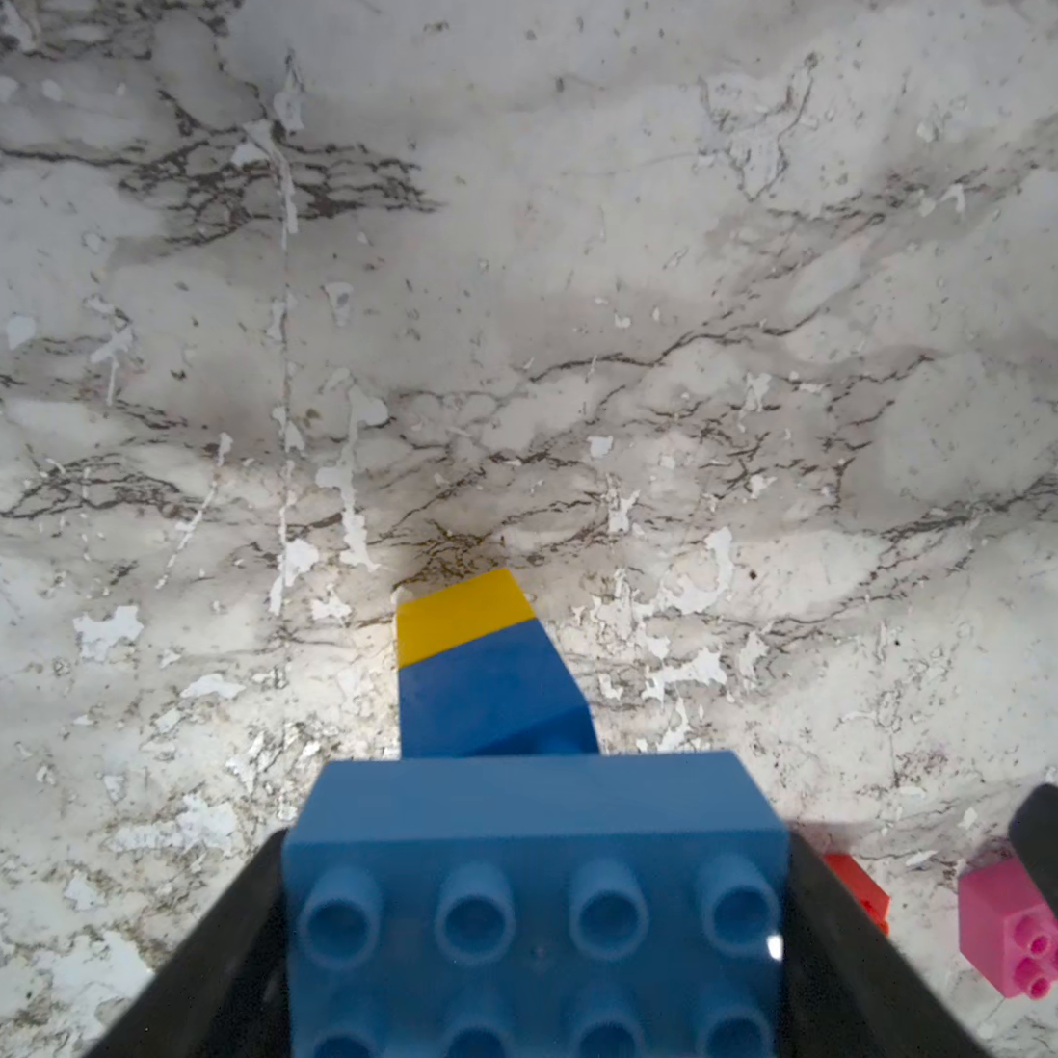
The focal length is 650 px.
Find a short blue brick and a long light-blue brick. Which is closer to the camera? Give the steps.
Short blue brick: pixel (486, 694), depth ≈ 11.8 cm
Long light-blue brick: pixel (535, 902), depth ≈ 7.0 cm
Comparison: 7.0 < 11.8
Closer to the camera: long light-blue brick
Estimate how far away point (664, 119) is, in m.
0.169
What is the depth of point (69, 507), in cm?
15.6
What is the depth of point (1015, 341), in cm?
20.4
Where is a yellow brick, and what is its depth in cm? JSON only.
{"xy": [461, 608], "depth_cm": 15.5}
